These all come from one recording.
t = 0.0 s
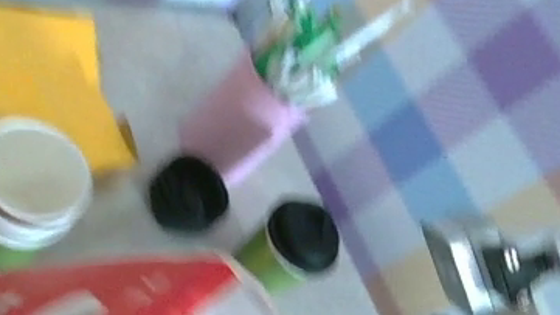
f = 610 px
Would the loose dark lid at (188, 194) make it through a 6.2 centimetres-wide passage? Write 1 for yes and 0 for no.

0

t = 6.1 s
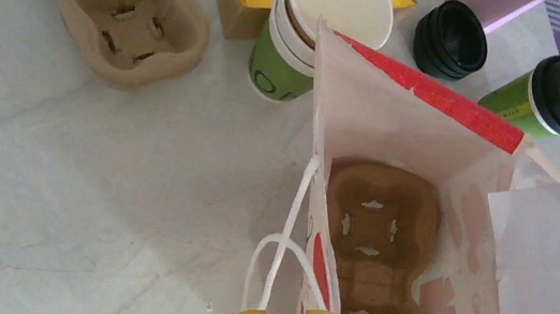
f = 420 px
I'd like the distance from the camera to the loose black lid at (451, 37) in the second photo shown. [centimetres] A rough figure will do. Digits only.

51

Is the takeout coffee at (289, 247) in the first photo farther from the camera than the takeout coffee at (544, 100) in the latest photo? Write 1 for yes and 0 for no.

1

